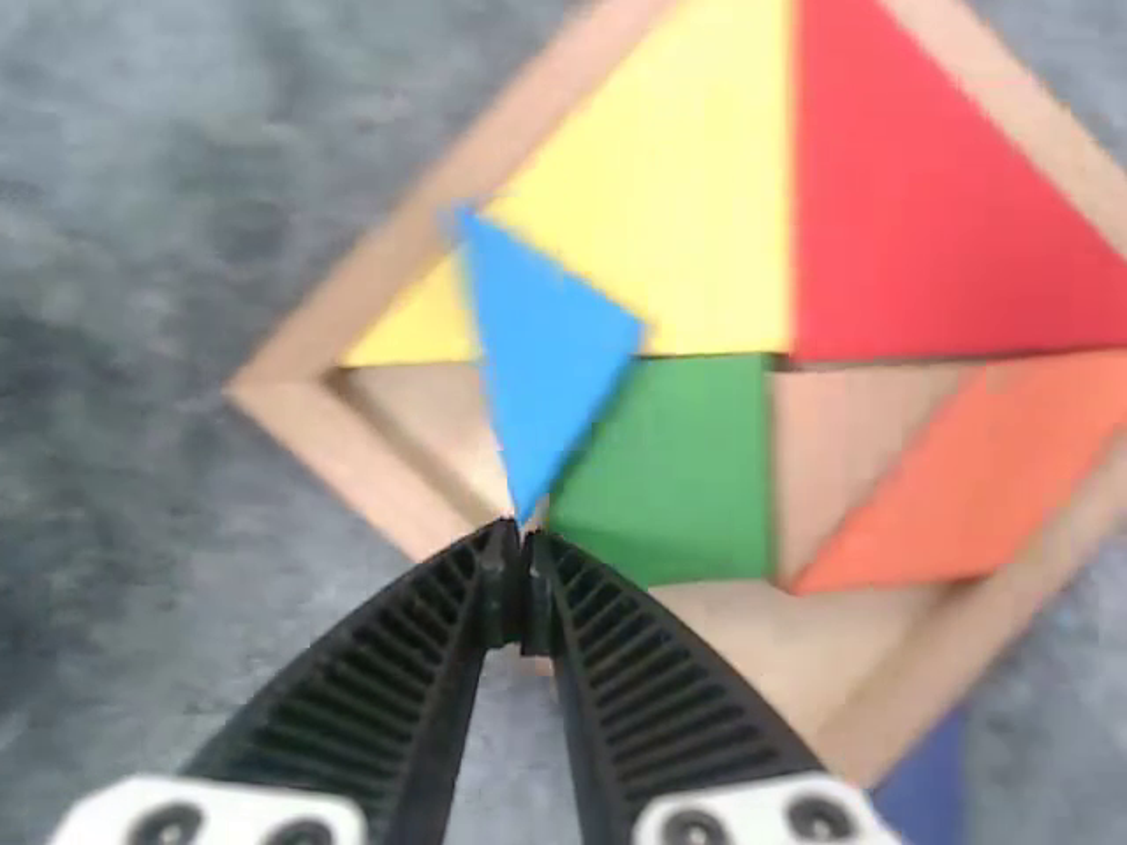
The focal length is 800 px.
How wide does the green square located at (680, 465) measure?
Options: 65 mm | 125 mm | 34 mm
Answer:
34 mm
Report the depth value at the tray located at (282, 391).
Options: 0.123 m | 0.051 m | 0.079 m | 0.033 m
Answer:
0.123 m
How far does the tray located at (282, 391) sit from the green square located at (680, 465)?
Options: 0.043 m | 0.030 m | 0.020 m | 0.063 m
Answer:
0.063 m
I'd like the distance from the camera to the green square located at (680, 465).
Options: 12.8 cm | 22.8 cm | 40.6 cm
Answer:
12.8 cm
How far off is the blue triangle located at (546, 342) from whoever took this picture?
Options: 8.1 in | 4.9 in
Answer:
4.9 in
